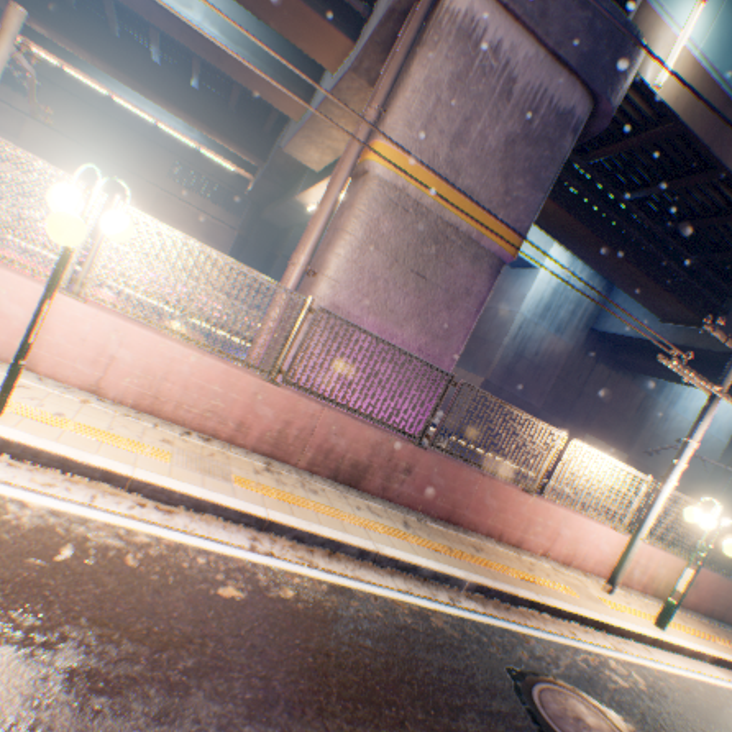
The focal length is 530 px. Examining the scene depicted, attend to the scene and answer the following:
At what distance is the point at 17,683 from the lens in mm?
2672

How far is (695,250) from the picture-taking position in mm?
16057

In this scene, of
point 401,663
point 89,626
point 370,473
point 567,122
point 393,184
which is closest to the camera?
point 89,626

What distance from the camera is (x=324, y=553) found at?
226 inches

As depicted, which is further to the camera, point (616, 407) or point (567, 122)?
point (616, 407)

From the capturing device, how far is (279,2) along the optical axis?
1237 cm

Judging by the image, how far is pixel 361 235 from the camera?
29.4 ft

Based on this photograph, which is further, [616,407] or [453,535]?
[616,407]

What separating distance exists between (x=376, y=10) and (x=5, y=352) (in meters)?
9.86

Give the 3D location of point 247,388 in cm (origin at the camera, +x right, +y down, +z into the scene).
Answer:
(-156, 33, 720)

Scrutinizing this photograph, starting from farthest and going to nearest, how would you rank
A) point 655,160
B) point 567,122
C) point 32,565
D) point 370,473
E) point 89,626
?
point 655,160 → point 567,122 → point 370,473 → point 32,565 → point 89,626

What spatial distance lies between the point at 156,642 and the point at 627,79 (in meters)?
11.3

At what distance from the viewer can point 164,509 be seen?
5124mm

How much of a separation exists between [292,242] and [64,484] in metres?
47.0

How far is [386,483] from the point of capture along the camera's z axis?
318 inches

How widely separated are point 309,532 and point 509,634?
2.70m

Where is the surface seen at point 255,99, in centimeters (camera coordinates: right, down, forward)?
(-483, -1187, 2533)

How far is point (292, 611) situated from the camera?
4.38 m

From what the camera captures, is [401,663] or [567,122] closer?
[401,663]

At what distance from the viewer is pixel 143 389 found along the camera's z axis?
6.85m

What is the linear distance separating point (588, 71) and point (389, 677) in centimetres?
1008

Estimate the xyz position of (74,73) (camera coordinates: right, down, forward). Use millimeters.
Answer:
(-15168, -15263, 30671)

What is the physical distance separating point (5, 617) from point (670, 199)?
16460 millimetres
